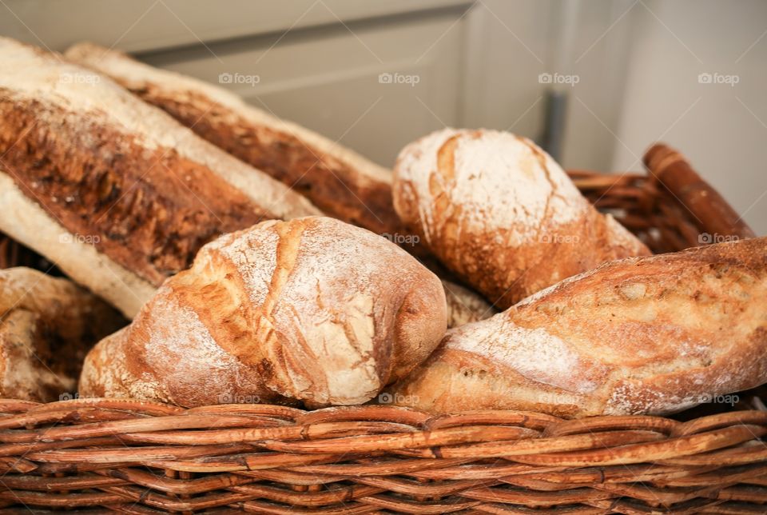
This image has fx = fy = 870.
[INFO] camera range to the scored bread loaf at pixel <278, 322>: 0.497 metres
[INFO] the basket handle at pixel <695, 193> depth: 0.690 metres
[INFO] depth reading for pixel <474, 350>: 0.527 metres
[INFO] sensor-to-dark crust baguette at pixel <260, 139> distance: 0.697 metres
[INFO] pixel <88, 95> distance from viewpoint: 0.622 metres
